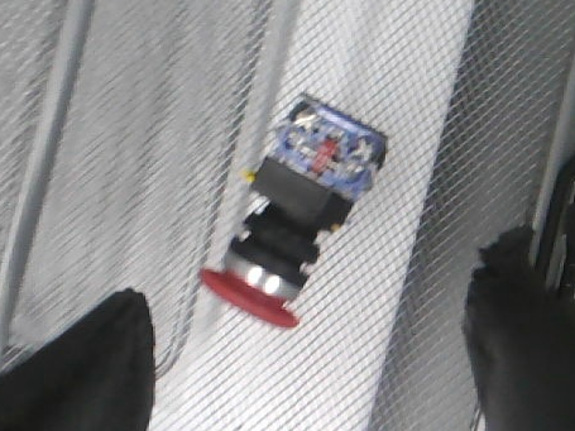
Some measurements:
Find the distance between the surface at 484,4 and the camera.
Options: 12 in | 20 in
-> 12 in
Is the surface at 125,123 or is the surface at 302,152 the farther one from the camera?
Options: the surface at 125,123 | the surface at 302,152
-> the surface at 125,123
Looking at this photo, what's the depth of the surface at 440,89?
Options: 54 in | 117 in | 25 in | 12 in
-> 12 in
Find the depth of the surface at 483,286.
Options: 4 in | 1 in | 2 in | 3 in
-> 4 in
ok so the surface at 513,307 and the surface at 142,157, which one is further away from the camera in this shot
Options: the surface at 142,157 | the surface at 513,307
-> the surface at 142,157
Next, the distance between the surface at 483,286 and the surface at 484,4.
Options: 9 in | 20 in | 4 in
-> 9 in
